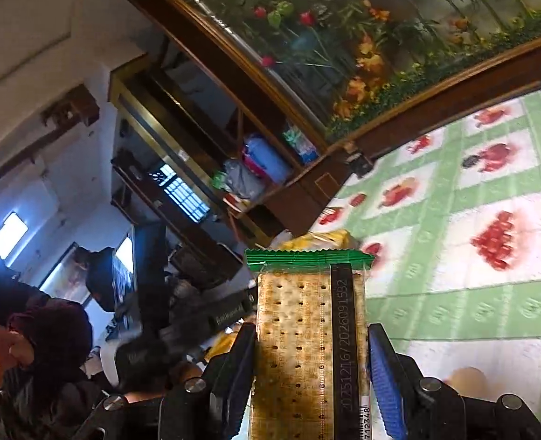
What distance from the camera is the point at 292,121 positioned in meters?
1.627

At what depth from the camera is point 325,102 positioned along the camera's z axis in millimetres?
1542

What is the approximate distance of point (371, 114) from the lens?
1357mm

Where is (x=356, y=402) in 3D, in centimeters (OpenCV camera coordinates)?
(3.0, 6.6, 8.5)

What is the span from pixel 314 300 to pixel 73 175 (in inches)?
181.85

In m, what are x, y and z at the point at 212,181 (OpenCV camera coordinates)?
(-0.469, -0.314, 2.292)

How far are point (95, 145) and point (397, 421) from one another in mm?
4420

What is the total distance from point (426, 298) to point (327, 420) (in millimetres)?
234

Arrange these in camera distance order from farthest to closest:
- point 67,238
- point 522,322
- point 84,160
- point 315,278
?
point 67,238, point 84,160, point 522,322, point 315,278

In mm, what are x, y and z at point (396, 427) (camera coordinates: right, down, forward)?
(33, 55, 57)

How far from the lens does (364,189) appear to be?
0.661 meters

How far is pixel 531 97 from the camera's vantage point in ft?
1.190

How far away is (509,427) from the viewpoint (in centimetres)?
3.8

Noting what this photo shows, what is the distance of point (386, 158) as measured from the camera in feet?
2.348

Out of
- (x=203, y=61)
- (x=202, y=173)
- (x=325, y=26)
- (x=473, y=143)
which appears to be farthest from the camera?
(x=202, y=173)

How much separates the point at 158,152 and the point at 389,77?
7.040 feet

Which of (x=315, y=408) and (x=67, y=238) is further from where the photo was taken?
(x=67, y=238)

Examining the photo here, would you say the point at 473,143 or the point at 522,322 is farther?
the point at 473,143

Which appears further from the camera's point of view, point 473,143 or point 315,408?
point 473,143

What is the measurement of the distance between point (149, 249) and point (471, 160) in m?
0.479

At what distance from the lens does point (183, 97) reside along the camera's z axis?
7.887 ft

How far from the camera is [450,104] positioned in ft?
3.366

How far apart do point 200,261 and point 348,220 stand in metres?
3.735
